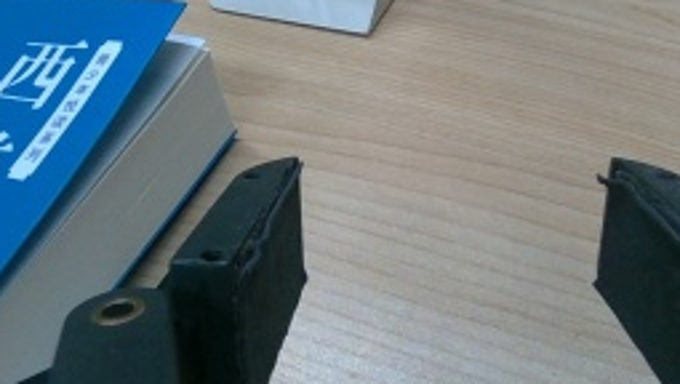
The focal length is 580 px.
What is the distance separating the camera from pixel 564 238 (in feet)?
0.544

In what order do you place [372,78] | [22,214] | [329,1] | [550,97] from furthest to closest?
[329,1]
[372,78]
[550,97]
[22,214]

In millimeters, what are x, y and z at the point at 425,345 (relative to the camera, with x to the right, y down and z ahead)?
(23, 41, 155)

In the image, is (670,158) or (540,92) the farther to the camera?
(540,92)

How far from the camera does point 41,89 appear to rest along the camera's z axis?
166 mm

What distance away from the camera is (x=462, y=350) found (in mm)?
152

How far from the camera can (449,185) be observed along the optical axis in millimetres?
185

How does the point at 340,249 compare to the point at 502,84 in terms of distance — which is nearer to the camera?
the point at 340,249

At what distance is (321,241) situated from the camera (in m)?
0.181

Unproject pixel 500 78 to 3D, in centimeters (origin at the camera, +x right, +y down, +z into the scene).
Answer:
(6.0, -4.2, 21.0)

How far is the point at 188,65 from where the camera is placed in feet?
0.575

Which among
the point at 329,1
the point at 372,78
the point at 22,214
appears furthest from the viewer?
the point at 329,1

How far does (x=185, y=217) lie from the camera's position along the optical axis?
7.71 inches

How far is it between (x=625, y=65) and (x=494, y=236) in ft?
0.294

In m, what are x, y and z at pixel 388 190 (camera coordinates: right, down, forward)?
(0.016, -0.001, 0.188)

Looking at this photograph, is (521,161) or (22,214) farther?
(521,161)

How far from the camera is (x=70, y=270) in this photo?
0.504 ft

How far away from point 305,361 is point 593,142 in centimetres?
11.4

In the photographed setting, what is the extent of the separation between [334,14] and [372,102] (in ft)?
0.184

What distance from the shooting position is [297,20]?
25.0cm

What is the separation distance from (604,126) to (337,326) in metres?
0.110

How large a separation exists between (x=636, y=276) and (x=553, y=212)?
9.1cm

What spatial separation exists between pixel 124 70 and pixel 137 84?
0.012 m
